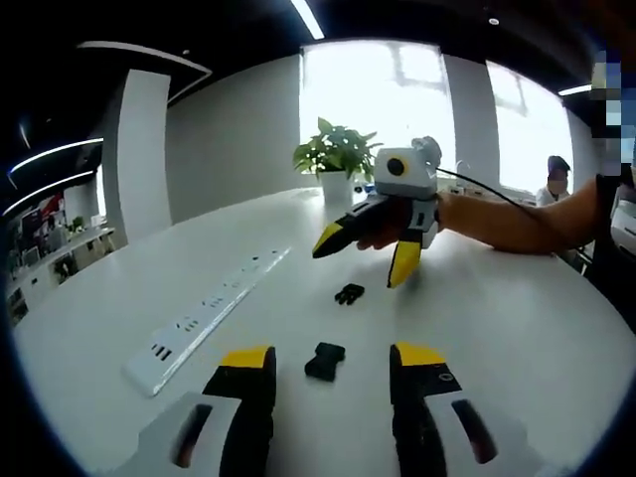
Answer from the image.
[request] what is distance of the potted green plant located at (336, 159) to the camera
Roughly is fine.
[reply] 0.72m
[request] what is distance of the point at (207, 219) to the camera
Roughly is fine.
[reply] 0.68m
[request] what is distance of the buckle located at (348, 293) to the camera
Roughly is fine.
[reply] 0.21m
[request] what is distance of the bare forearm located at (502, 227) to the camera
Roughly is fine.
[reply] 0.27m
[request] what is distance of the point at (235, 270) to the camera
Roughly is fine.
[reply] 0.27m
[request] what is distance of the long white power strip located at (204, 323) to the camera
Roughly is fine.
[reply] 0.17m
